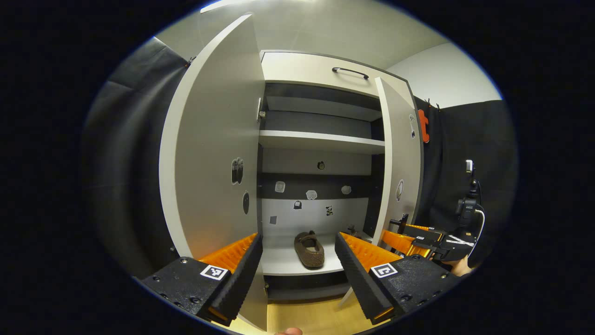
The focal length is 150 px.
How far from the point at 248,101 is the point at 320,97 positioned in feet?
0.881

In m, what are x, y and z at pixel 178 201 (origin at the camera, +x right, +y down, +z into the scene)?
(-0.070, 0.021, 0.065)

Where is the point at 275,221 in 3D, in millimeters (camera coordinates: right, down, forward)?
(-96, 248, 596)

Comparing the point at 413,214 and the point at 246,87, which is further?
the point at 413,214

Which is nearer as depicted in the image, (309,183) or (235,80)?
(235,80)

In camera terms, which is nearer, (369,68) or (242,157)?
(242,157)

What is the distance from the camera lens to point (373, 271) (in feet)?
0.204

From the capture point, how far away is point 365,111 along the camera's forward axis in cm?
47.7

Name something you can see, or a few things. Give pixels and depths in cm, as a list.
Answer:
- white bottom shelf (283, 260): 43.8 cm
- tall white shoe cabinet (320, 70): 31.2 cm

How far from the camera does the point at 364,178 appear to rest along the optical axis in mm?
645

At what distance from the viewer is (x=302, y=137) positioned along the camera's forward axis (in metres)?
0.323

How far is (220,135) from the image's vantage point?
0.122m

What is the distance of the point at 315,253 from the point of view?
0.374 meters

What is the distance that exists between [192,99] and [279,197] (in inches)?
21.97

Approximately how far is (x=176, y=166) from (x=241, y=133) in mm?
141

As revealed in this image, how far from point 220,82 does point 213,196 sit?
116 millimetres

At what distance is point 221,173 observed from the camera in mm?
133

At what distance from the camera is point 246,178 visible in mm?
236
